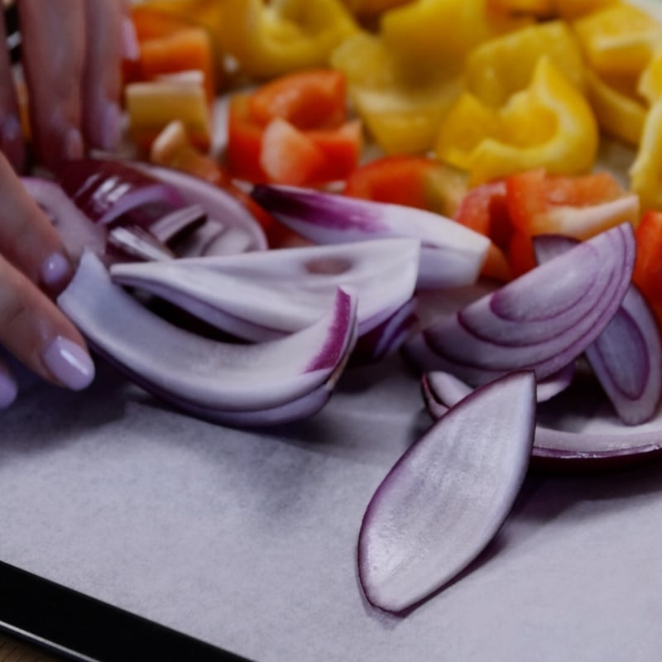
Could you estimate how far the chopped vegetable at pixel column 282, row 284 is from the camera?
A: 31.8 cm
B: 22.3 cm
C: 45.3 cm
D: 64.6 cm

A

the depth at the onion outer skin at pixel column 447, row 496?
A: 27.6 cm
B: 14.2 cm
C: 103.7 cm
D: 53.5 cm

A

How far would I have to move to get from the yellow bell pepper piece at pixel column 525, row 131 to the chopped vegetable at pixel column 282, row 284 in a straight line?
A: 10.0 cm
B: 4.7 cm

A

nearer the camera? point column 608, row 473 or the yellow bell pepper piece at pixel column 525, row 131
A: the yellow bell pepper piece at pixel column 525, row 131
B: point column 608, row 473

B

